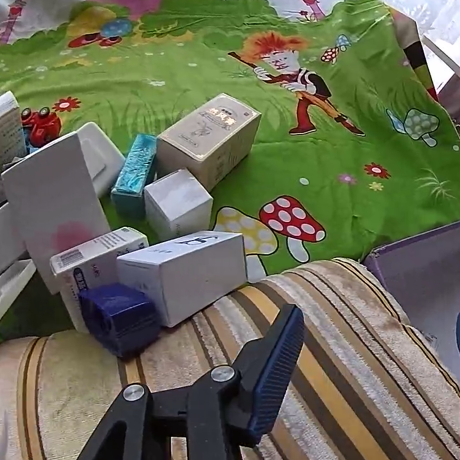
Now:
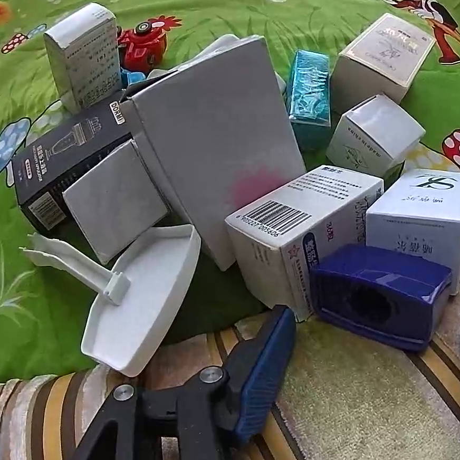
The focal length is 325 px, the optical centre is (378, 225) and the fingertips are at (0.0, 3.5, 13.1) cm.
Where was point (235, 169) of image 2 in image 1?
[57, 225]
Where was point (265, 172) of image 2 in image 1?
[78, 230]
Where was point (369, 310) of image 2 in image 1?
[102, 326]
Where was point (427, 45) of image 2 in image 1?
[246, 119]
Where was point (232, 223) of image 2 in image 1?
[51, 261]
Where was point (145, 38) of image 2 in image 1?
[44, 120]
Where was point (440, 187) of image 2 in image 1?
[194, 243]
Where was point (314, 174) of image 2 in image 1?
[113, 233]
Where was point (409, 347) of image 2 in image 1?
[118, 355]
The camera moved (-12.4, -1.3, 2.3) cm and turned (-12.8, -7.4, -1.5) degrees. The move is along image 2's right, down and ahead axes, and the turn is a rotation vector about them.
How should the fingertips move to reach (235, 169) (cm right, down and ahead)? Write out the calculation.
Same point in image 1: (57, 225)
Lens distortion: too large to triangulate
Depth ≈ 12.8 cm
Right of the camera ≈ -6.1 cm
Down from the camera ≈ -2.4 cm
Offset = (right, down, depth) - fingertips = (-6.1, -2.4, 12.8) - (0.0, 3.5, 13.1) = (-6.1, -5.9, -0.3) cm
Between the fingers? no
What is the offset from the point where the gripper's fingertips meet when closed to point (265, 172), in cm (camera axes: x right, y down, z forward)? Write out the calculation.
Same point in image 1: (78, 230)
Lens distortion: too large to triangulate
Depth ≈ 14.2 cm
Right of the camera ≈ -5.2 cm
Down from the camera ≈ -2.4 cm
Offset = (right, down, depth) - fingertips = (-5.2, -2.4, 14.2) - (0.0, 3.5, 13.1) = (-5.2, -5.9, 1.1) cm
Between the fingers? no
